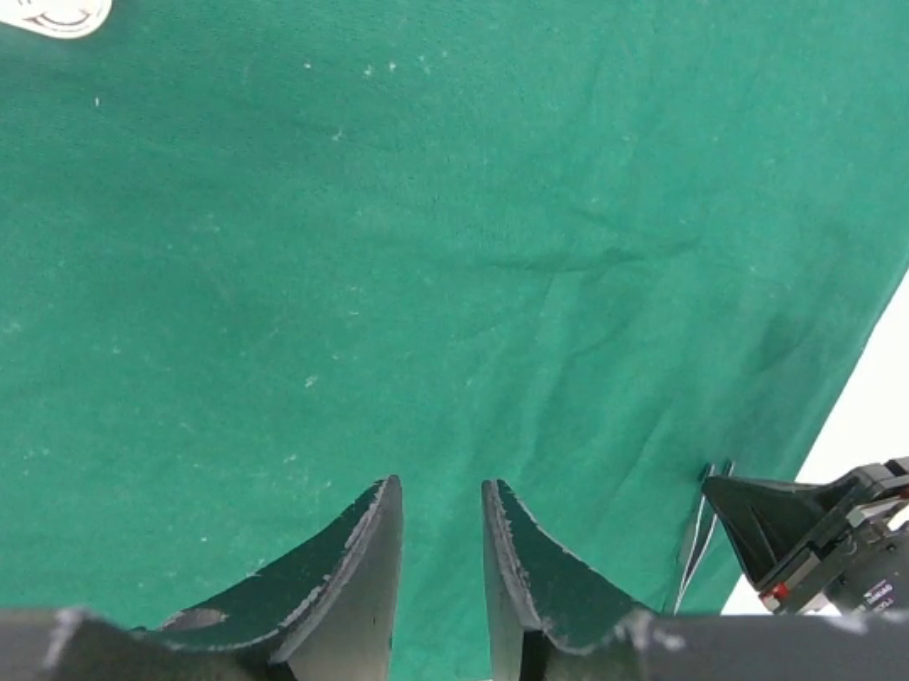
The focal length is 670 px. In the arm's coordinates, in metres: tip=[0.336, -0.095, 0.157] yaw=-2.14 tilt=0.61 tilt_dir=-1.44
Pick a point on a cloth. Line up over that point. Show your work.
Cloth: pixel (269, 257)
Going straight down, the gripper lands at: (288, 301)
Error right in the picture ≈ -0.005 m
Error up in the picture ≈ 0.018 m
Picture right, in the arm's axes = (cos(yaw), sin(yaw)) = (cos(-2.14), sin(-2.14)) = (-0.539, -0.842)
Picture up, in the arm's axes = (-sin(yaw), cos(yaw)) = (0.842, -0.539)
Move = error right × picture right + error up × picture up = -0.005 × (-0.539, -0.842) + 0.018 × (0.842, -0.539) = (0.018, -0.005) m
Goal = tip + move = (0.336, -0.095) + (0.018, -0.005) = (0.354, -0.100) m
Distance to move = √(0.018² + (-0.005)²) = 0.019 m
Lined up to begin with (within 0.02 m)? 0.019 < 0.02, so yes
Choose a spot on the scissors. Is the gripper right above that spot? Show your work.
Scissors: pixel (696, 541)
Going straight down, the gripper lands at: (288, 301)
Error right in the picture ≈ 0.265 m
Error up in the picture ≈ -0.222 m
Picture right, in the arm's axes = (cos(yaw), sin(yaw)) = (cos(-2.14), sin(-2.14)) = (-0.539, -0.842)
Picture up, in the arm's axes = (-sin(yaw), cos(yaw)) = (0.842, -0.539)
Move = error right × picture right + error up × picture up = 0.265 × (-0.539, -0.842) + (-0.222) × (0.842, -0.539) = (-0.330, -0.103) m
Goal = tip + move = (0.336, -0.095) + (-0.330, -0.103) = (0.006, -0.198) m
Distance to move = √((-0.330)² + (-0.103)²) = 0.346 m
Lined up (within 0.02 m)? 0.346 ≥ 0.02, so no
